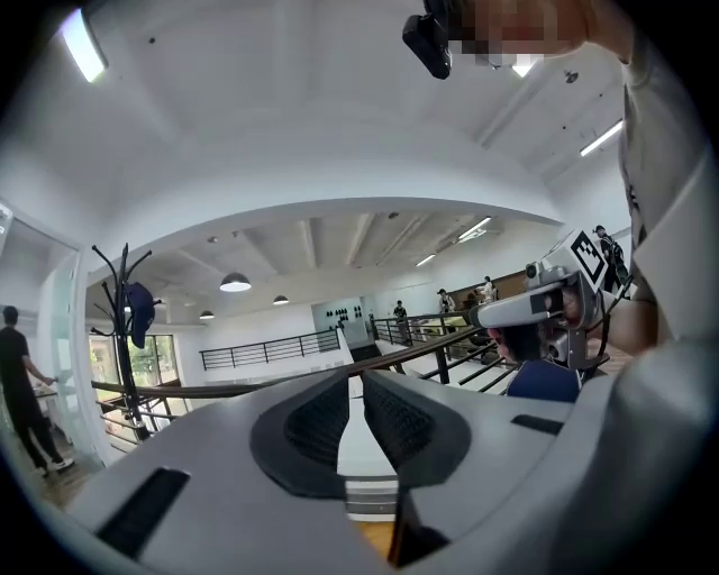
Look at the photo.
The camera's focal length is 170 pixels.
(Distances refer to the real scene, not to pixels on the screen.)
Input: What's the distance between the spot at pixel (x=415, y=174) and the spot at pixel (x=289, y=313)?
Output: 19.0 ft
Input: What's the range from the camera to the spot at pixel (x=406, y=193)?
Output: 4.2 ft
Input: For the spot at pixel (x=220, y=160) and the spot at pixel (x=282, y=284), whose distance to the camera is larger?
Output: the spot at pixel (x=282, y=284)
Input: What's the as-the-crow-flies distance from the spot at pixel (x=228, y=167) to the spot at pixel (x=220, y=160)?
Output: 0.6 ft
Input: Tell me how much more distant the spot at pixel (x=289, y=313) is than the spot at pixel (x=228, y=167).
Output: 15.8 ft
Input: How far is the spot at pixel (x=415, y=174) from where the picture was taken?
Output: 4.4 ft
